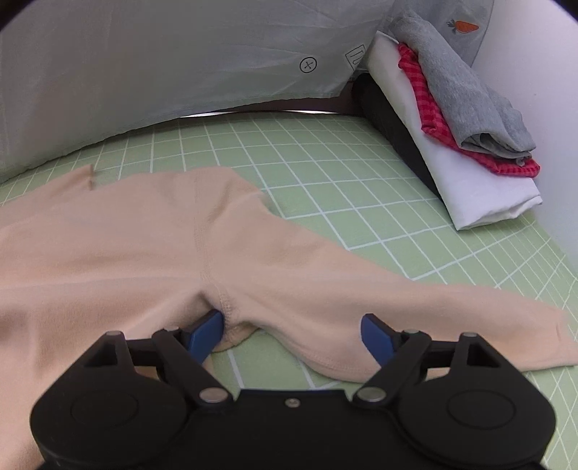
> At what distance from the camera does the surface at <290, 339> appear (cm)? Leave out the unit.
14.0
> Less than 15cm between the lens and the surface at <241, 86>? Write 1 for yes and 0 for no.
0
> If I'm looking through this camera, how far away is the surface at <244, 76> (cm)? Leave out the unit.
31.1
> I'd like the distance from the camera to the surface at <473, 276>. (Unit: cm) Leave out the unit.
23.7
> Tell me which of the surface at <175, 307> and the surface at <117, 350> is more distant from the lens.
surface at <175, 307>
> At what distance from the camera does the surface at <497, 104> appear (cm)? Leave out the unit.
29.8
